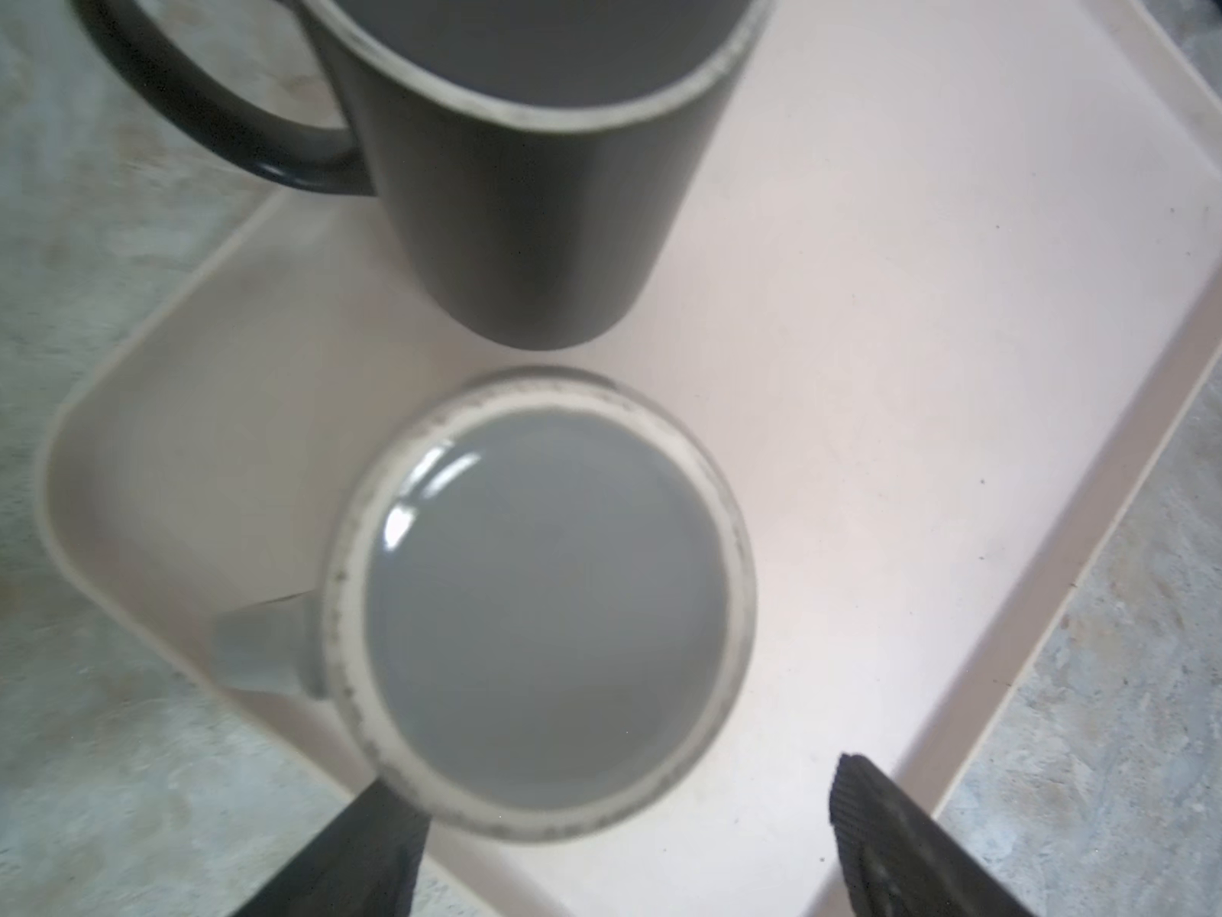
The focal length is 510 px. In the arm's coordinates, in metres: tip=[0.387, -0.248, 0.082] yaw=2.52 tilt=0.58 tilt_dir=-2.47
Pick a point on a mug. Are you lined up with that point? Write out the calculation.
Mug: pixel (531, 116)
Going straight down, the gripper lands at: (586, 681)
Gap right in the image ≈ -0.018 m
Gap up in the image ≈ 0.096 m
Image right, in the arm's axes = (cos(yaw), sin(yaw)) = (cos(2.52), sin(2.52)) = (-0.813, 0.582)
Image up, in the arm's axes = (-sin(yaw), cos(yaw)) = (-0.582, -0.813)
Move = gap right × image right + gap up × image up = -0.018 × (-0.813, 0.582) + 0.096 × (-0.582, -0.813) = (-0.041, -0.089) m
Target = tip + move = (0.387, -0.248) + (-0.041, -0.089) = (0.346, -0.337) m
Length of the move = √((-0.041)² + (-0.089)²) = 0.098 m
Lined up (within 0.02 m)? 0.098 ≥ 0.02, so no
